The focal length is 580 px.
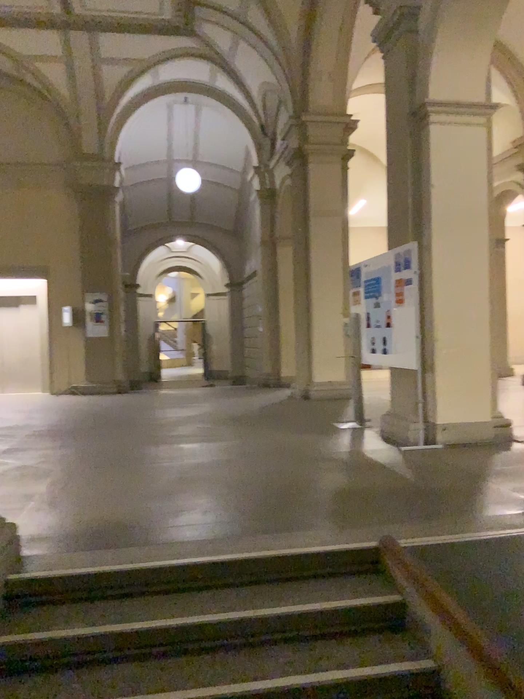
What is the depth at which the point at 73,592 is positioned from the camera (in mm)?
2682

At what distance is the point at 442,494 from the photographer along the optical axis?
3812 millimetres

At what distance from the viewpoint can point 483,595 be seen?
2.47 metres

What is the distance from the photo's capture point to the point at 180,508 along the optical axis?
12.0 feet

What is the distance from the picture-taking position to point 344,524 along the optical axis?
3.29 meters

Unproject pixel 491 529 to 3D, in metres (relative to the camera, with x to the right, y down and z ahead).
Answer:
(1.24, 1.01, 3.12)

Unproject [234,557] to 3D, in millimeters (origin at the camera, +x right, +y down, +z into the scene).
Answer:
(-128, 1055, 2844)

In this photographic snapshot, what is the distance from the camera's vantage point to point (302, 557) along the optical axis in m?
2.91

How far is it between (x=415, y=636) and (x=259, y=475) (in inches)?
81.3

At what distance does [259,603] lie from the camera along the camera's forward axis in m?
2.64

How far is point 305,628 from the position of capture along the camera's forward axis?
2.60 m

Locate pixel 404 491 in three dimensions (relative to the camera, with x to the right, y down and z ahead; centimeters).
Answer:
(96, 101, 391)

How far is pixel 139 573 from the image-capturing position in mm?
2773

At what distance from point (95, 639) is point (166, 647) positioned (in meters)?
0.30
